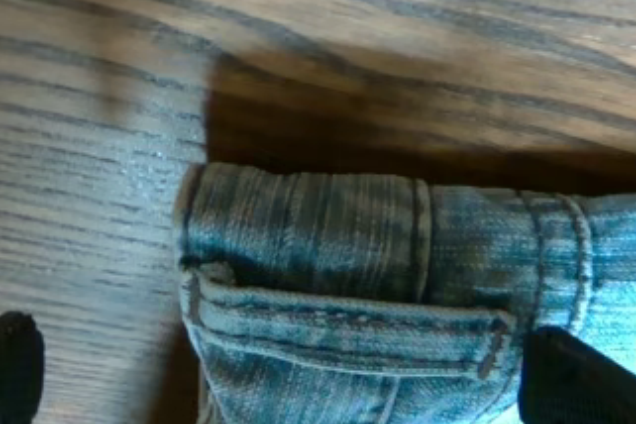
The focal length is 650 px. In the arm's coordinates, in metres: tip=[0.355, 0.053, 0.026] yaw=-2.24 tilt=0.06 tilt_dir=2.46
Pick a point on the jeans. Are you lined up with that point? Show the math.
Jeans: pixel (371, 282)
Where the gripper would land: (281, 343)
Error right in the image ≈ 0.014 m
Error up in the image ≈ 0.007 m
Image right, in the arm's axes = (cos(yaw), sin(yaw)) = (cos(-2.24), sin(-2.24)) = (-0.620, -0.784)
Image up, in the arm's axes = (-sin(yaw), cos(yaw)) = (0.784, -0.620)
Move = error right × image right + error up × image up = 0.014 × (-0.620, -0.784) + 0.007 × (0.784, -0.620) = (-0.003, -0.015) m
Goal = tip + move = (0.355, 0.053) + (-0.003, -0.015) = (0.352, 0.038) m
Distance to move = √((-0.003)² + (-0.015)²) = 0.015 m
Lined up (within 0.02 m)? 0.015 < 0.02, so yes
